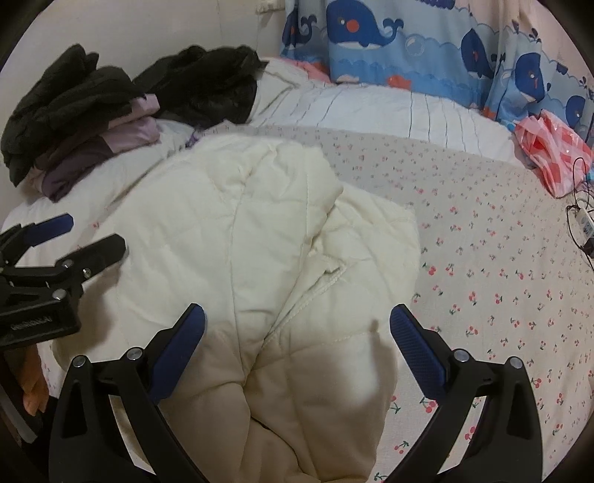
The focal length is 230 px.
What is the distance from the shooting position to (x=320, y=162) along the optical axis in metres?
0.171

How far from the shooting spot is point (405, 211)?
0.220 m

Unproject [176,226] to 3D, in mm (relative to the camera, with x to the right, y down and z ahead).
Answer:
(-76, -10, 131)

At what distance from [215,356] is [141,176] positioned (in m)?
0.447

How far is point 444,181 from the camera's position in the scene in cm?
33.1

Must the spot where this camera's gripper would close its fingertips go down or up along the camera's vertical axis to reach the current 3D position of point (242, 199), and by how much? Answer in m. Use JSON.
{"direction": "up", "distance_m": 0.065}

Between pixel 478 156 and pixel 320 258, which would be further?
pixel 478 156

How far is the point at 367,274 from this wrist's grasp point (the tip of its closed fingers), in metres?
0.056

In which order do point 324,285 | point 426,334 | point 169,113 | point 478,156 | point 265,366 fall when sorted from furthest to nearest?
1. point 169,113
2. point 478,156
3. point 324,285
4. point 265,366
5. point 426,334

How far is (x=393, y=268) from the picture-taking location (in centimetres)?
16.6

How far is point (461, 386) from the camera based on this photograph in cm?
4.5

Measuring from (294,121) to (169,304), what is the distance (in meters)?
0.581

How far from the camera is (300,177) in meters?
0.160

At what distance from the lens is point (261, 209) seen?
0.144 m

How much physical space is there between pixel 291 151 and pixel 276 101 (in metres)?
0.583

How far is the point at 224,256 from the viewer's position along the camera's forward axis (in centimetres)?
12.6

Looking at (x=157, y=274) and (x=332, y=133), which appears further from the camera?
(x=332, y=133)

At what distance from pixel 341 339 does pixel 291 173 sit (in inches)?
4.63

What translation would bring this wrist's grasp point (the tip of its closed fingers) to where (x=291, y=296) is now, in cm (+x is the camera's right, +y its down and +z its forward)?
(-0.3, -0.3, 0.6)

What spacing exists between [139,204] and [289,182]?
0.375 feet

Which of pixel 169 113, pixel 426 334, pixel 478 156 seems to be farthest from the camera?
pixel 169 113

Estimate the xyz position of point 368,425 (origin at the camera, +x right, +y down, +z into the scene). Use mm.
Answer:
(36, 92, 82)

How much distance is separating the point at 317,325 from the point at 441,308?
15.3 cm

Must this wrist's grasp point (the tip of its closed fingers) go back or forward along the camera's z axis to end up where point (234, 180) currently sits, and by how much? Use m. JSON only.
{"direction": "forward", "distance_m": 0.031}

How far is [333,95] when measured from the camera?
597mm

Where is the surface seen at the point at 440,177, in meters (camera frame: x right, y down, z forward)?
(0.266, -0.116, 0.345)
